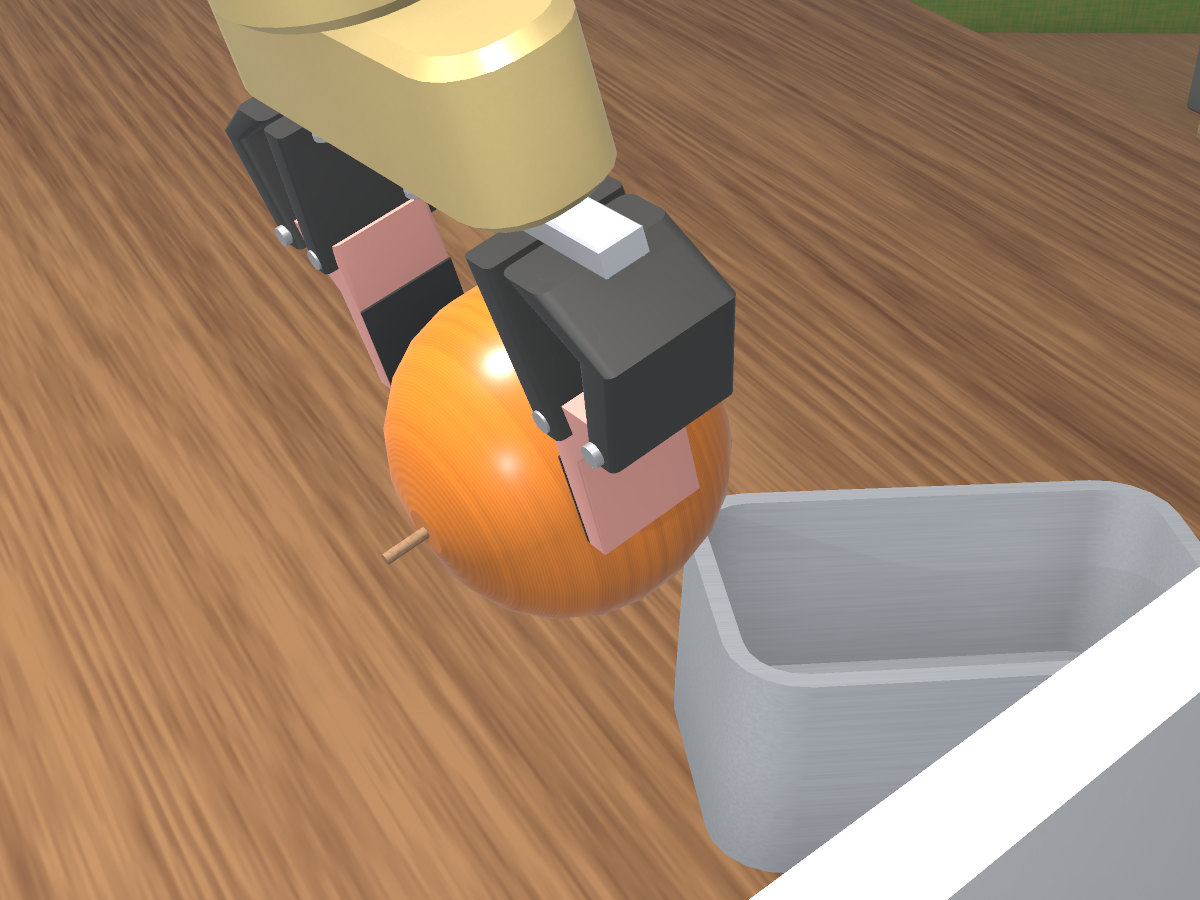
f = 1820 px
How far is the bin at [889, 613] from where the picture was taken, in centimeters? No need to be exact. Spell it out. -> Fifty-six centimetres.
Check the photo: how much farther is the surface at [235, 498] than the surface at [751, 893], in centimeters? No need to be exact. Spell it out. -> Sixteen centimetres.
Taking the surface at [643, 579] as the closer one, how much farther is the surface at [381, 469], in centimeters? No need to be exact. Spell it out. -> Thirty centimetres.
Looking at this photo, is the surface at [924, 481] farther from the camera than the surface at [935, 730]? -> Yes.
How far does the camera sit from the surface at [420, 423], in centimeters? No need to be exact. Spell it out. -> Thirty-six centimetres.
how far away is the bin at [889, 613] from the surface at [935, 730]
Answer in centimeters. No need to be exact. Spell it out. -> Nine centimetres.
